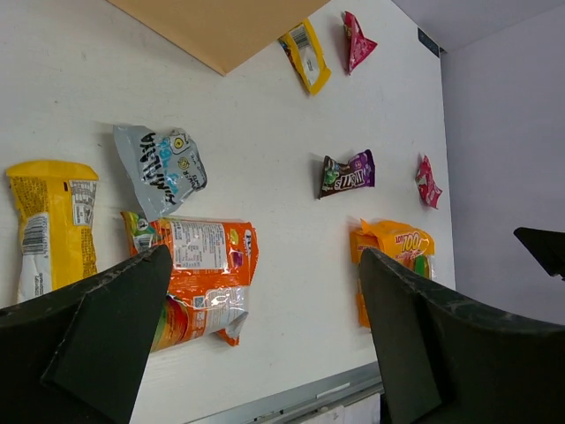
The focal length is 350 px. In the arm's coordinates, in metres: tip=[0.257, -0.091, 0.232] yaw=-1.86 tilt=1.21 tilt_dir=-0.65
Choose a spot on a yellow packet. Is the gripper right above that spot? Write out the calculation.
Yellow packet: pixel (52, 225)
Spot straight below the gripper: (104, 267)
Gap right in the picture ≈ -0.048 m
Gap up in the picture ≈ 0.029 m
Picture right, in the arm's axes = (cos(yaw), sin(yaw)) = (cos(-1.86), sin(-1.86)) = (-0.285, -0.958)
Picture up, in the arm's axes = (-sin(yaw), cos(yaw)) = (0.958, -0.285)
Move = gap right * picture right + gap up * picture up = -0.048 * (-0.285, -0.958) + 0.029 * (0.958, -0.285) = (0.041, 0.038) m
Target = tip + move = (0.257, -0.091) + (0.041, 0.038) = (0.298, -0.053) m
Length of the move = sqrt(0.041^2 + 0.038^2) = 0.056 m
Lined up (within 0.02 m)? 0.056 >= 0.02, so no
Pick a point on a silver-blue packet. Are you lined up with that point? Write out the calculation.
Silver-blue packet: pixel (163, 169)
Spot straight below the gripper: (104, 267)
Gap right in the picture ≈ 0.035 m
Gap up in the picture ≈ 0.092 m
Picture right, in the arm's axes = (cos(yaw), sin(yaw)) = (cos(-1.86), sin(-1.86)) = (-0.285, -0.958)
Picture up, in the arm's axes = (-sin(yaw), cos(yaw)) = (0.958, -0.285)
Move = gap right * picture right + gap up * picture up = 0.035 * (-0.285, -0.958) + 0.092 * (0.958, -0.285) = (0.078, -0.060) m
Target = tip + move = (0.257, -0.091) + (0.078, -0.060) = (0.335, -0.151) m
Length of the move = sqrt(0.078^2 + (-0.060)^2) = 0.098 m
Lined up (within 0.02 m)? 0.098 >= 0.02, so no
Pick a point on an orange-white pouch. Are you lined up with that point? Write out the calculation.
Orange-white pouch: pixel (199, 274)
Spot straight below the gripper: (104, 267)
Gap right in the picture ≈ 0.071 m
Gap up in the picture ≈ -0.005 m
Picture right, in the arm's axes = (cos(yaw), sin(yaw)) = (cos(-1.86), sin(-1.86)) = (-0.285, -0.958)
Picture up, in the arm's axes = (-sin(yaw), cos(yaw)) = (0.958, -0.285)
Move = gap right * picture right + gap up * picture up = 0.071 * (-0.285, -0.958) + (-0.005) * (0.958, -0.285) = (-0.025, -0.067) m
Target = tip + move = (0.257, -0.091) + (-0.025, -0.067) = (0.232, -0.158) m
Length of the move = sqrt((-0.025)^2 + (-0.067)^2) = 0.072 m
Lined up (within 0.02 m)? 0.072 >= 0.02, so no
